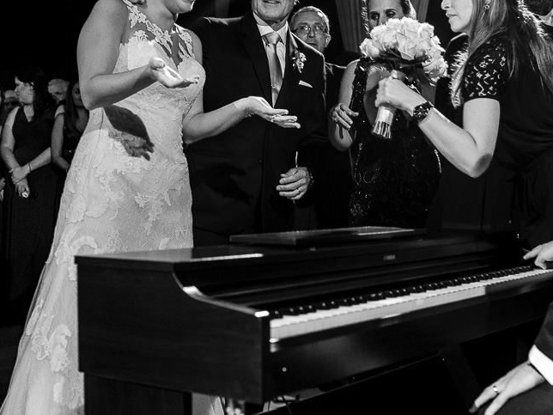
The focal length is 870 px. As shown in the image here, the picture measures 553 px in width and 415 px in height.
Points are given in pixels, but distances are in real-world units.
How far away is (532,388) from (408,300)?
1.24 feet

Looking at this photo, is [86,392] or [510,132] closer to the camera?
[86,392]

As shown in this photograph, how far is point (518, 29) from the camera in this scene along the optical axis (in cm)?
306

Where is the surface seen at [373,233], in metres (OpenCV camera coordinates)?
(0.30, 0.08, 2.63)

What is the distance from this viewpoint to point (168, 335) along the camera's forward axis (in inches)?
73.8

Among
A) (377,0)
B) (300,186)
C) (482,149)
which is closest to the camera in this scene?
(482,149)

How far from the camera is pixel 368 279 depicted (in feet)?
7.52

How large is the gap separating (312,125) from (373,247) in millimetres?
1820

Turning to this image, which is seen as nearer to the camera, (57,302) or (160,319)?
(160,319)

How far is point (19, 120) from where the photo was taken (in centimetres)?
816

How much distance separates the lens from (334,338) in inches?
75.7

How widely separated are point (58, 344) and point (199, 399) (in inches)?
21.8

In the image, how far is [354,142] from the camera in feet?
13.7

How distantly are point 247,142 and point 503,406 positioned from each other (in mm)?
1986

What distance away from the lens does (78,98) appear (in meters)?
7.85

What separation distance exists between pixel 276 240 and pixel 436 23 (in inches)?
271

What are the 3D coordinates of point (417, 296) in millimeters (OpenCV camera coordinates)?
(373, 236, 2266)

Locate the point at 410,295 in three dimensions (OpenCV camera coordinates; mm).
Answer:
(358, 233, 2284)

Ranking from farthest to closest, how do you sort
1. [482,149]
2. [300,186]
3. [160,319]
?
[300,186], [482,149], [160,319]

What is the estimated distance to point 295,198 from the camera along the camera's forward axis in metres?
3.61

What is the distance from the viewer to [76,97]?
25.8ft

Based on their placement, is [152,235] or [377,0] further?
[377,0]

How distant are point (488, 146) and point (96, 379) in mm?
1535
